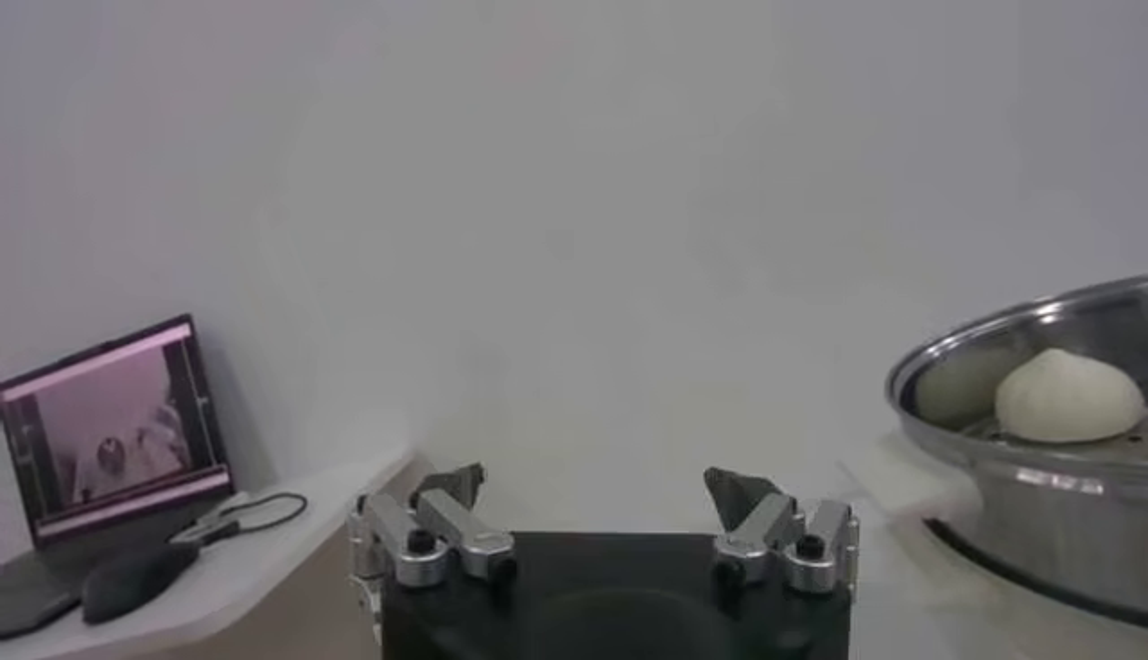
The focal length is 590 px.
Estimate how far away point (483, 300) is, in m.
0.71
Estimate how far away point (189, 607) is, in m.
0.46
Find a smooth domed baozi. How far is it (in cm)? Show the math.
Pixel: (1069, 399)
Opposite edges: (1069, 354), (1069, 442)
Apparent size = 442 − 354 = 88 px
Actual size ≈ 5.8 cm
Depth = focal length × actual size / apparent size = 590 × 5.8 / 88 = 38.9 cm
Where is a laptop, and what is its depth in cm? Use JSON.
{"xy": [110, 427], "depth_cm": 78.7}
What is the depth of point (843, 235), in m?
0.62
